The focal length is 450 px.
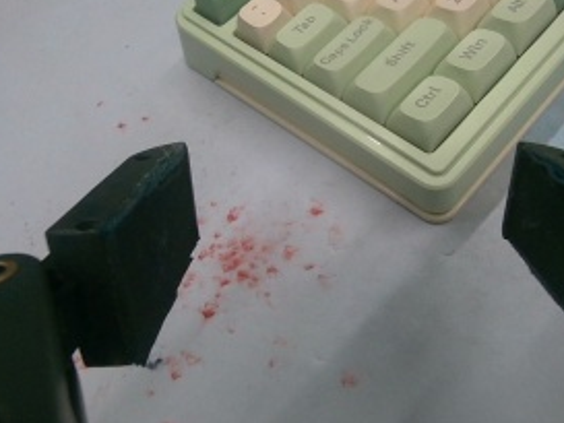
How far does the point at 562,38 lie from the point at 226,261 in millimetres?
135

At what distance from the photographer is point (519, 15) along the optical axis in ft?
0.44

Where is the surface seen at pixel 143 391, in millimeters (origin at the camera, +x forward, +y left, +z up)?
(148, 43, -57)

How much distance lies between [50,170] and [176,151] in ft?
0.45

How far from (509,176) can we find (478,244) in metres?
0.03

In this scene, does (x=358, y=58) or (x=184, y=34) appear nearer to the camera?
(x=358, y=58)

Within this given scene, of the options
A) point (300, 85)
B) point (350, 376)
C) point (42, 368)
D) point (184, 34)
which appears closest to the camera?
point (42, 368)

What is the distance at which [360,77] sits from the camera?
141 millimetres

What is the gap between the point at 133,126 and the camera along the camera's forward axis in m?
0.21

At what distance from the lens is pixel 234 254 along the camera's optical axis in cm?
16.1

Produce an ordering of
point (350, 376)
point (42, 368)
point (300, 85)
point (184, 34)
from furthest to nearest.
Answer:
point (184, 34), point (300, 85), point (350, 376), point (42, 368)

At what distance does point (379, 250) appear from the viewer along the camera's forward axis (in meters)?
0.14

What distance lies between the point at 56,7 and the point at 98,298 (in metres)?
0.27

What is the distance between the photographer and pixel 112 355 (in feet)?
0.27

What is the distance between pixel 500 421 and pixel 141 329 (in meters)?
0.09

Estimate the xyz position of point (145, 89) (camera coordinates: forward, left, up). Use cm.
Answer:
(22.3, 6.5, 5.9)

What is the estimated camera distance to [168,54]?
23.0 cm

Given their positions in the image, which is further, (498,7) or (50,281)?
(498,7)

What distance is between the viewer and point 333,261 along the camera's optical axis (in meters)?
0.15

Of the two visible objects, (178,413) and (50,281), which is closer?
(50,281)

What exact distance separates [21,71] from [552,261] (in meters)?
0.28

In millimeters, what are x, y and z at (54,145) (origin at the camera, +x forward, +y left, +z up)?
(223, 106, 31)

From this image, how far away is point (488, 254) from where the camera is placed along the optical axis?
13.2cm
